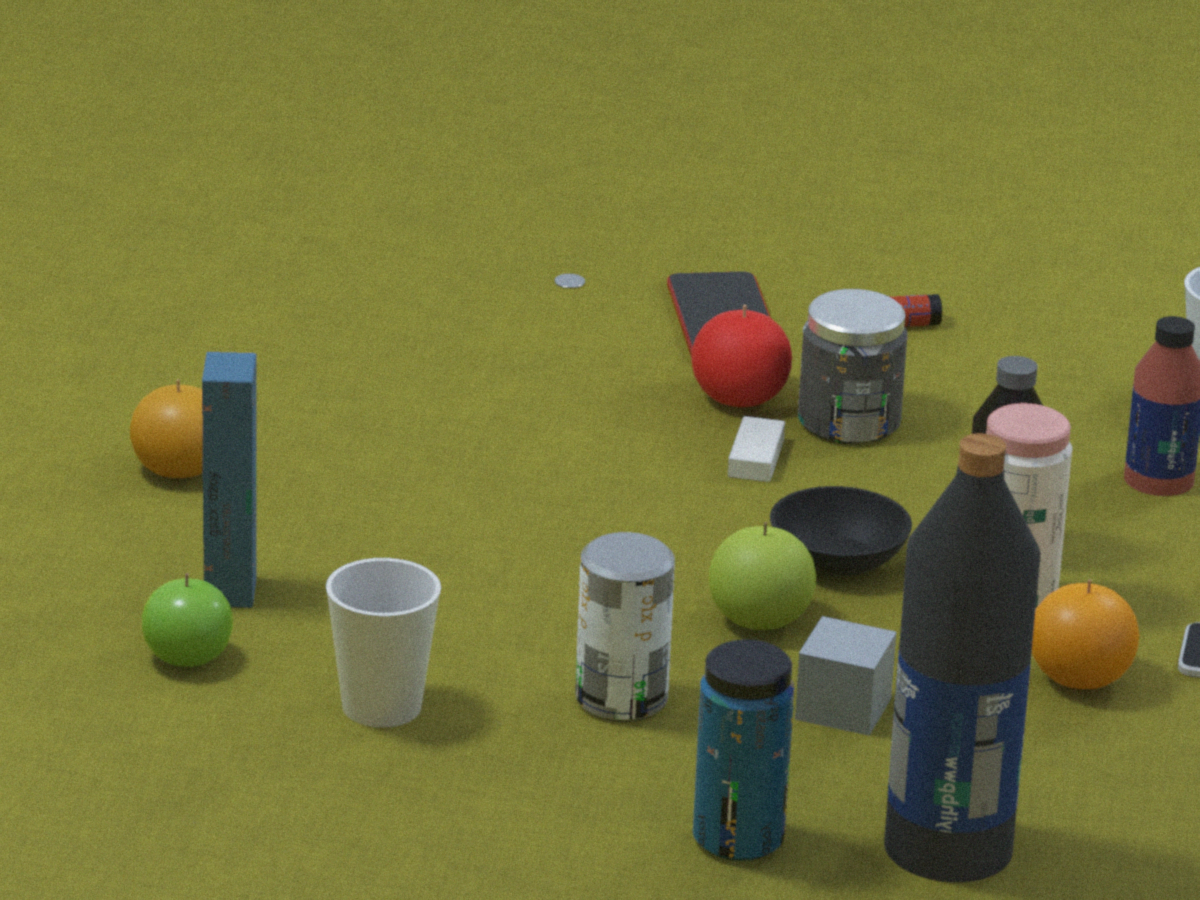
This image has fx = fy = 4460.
What's the depth to the jar at 743,750? Reply in plain English.
Depth: 296 cm.
depth from camera for the block at 756,449
Reply in plain English.
Looks like 350 cm.
What distance is there between the jar at 743,750 and the block at 756,449? Reply in plain English.
Best guess: 57 cm.
Give the 3D distance separating the bottle at 963,676 and the cube at 845,675. Reply in plain English.
It comes to 23 cm.
Range to the bottle at 963,676? Reply in plain English.
Its depth is about 292 cm.
Which one is deeper in the image, the point at 943,313 or the point at 129,858? Reply in plain English.
The point at 943,313 is the farther one.
